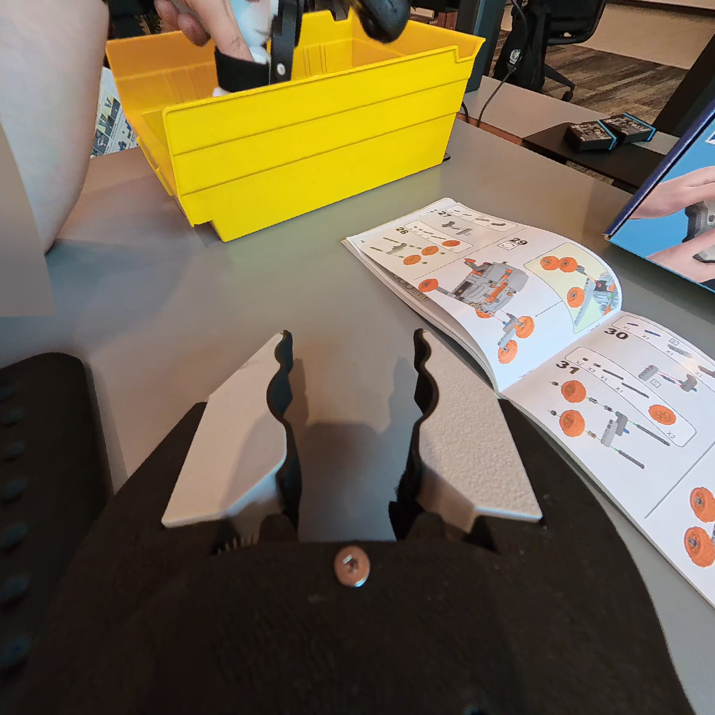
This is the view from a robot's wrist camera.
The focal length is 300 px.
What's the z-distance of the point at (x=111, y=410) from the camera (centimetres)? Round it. 18 centimetres
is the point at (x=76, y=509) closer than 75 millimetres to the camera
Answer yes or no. no
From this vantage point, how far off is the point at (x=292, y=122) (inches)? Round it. 9 inches
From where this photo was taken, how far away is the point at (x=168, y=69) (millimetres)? 311 millimetres
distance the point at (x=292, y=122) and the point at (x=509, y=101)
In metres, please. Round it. 0.43 metres
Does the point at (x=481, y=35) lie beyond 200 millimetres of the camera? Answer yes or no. yes
